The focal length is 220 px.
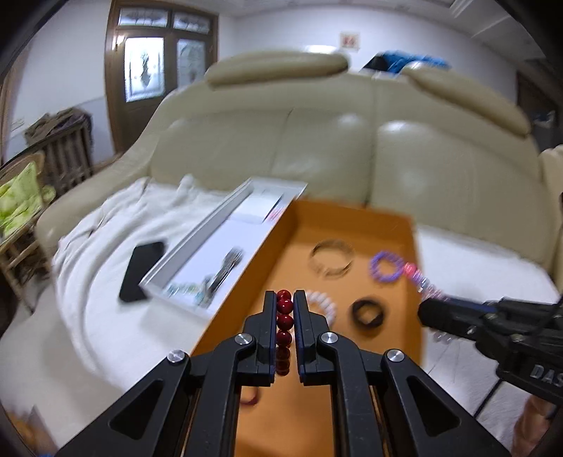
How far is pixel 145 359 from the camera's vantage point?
206 mm

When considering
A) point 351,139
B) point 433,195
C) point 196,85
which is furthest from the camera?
point 196,85

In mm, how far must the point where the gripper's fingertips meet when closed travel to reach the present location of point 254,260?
131

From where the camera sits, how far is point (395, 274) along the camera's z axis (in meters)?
0.279

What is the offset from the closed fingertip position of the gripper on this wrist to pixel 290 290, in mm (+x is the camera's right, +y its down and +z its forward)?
(13, 30, 151)

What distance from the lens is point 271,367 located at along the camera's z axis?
7.1 cm

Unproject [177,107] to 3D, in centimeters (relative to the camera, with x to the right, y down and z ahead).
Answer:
(-44.6, -57.3, 71.7)

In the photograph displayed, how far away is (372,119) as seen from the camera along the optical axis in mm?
516

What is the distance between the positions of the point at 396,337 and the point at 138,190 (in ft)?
2.485

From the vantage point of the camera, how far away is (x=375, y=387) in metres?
0.062

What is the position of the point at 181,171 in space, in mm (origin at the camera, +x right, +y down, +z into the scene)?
(-304, -213, 584)

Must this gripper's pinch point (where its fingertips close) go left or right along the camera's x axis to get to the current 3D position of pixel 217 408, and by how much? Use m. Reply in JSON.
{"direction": "left", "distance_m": 0.018}

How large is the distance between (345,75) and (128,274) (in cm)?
76.8

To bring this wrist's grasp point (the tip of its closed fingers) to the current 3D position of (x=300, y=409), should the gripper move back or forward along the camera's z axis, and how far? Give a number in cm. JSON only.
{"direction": "forward", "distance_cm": 3.4}

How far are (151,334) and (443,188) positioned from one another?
23.95 inches

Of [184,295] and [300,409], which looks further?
[184,295]

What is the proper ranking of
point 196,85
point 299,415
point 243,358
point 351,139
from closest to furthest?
point 243,358, point 299,415, point 351,139, point 196,85

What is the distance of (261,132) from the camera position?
0.525 metres

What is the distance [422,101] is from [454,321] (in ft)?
2.177

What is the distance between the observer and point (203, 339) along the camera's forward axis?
17.9cm

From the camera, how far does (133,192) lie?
1.845 ft

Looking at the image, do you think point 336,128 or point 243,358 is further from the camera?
point 336,128

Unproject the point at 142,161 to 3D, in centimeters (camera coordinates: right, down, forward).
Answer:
(-51.9, -30.0, 64.8)

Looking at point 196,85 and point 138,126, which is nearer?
point 196,85

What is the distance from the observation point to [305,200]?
1.157ft

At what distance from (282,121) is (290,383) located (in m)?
0.581

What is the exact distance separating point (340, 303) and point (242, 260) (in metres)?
0.160
